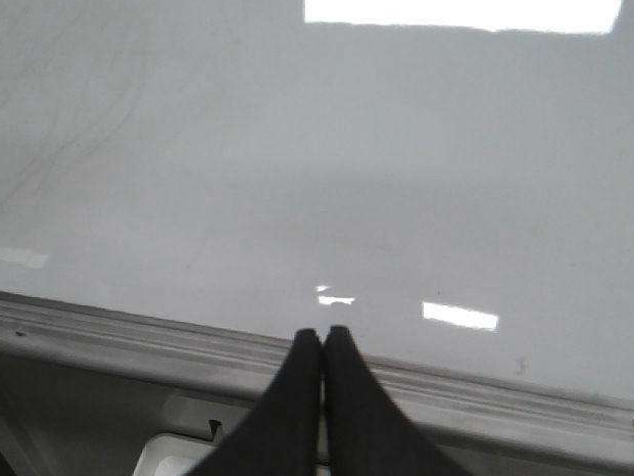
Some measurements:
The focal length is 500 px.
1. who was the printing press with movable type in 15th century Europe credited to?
It's credited to Johannes Gutenberg.
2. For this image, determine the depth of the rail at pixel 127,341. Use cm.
Approx. 16.0 centimeters.
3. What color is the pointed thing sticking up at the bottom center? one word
Black
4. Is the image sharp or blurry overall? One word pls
Blurry
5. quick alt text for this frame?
Dark pointed tool near a glossy pale surface
